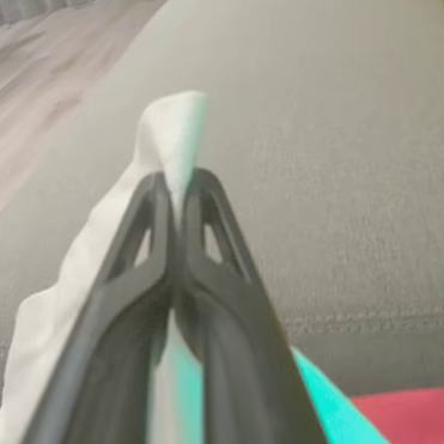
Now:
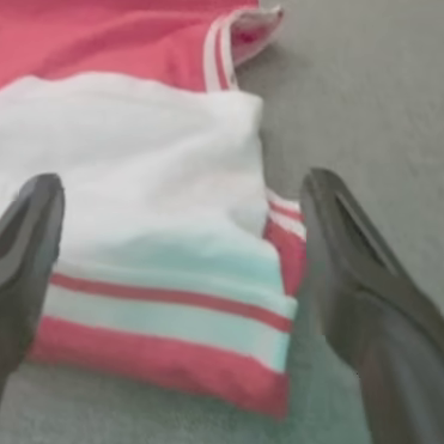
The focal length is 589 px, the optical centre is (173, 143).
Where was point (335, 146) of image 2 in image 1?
out of view
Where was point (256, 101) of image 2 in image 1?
out of view
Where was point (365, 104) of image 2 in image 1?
out of view
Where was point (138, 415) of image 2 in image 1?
out of view
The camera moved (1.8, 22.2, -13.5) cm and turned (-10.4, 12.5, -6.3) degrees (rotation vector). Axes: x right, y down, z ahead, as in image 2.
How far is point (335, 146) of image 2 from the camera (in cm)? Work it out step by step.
Same point in image 1: out of view, so can't triangulate
Estimated depth ≈ 22.9 cm
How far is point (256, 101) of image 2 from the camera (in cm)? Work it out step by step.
Same point in image 1: out of view, so can't triangulate
Estimated depth ≈ 22.2 cm
